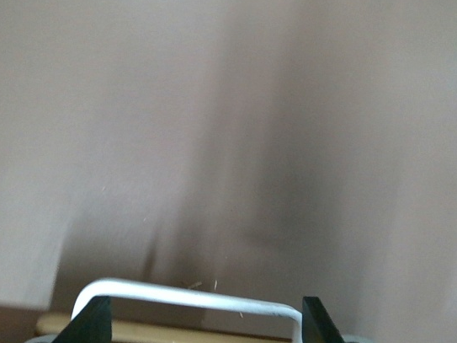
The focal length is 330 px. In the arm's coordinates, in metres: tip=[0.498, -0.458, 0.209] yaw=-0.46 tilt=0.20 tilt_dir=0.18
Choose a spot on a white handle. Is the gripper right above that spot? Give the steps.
White handle: pixel (115, 287)
Where the gripper would land: (188, 241)
Gap right in the picture ≈ -0.072 m
Gap up in the picture ≈ -0.033 m
Picture right, in the arm's axes = (cos(yaw), sin(yaw)) = (cos(-0.46), sin(-0.46)) = (0.896, -0.444)
Picture up, in the arm's axes = (-sin(yaw), cos(yaw)) = (0.444, 0.896)
Move = gap right · picture right + gap up · picture up = -0.072 · (0.896, -0.444) + (-0.033) · (0.444, 0.896) = (-0.079, 0.002) m
New position = tip + move = (0.498, -0.458) + (-0.079, 0.002) = (0.419, -0.456) m
Length of the move = √((-0.079)² + 0.002²) = 0.079 m
Lined up (within 0.02 m)? 0.079 ≥ 0.02, so no
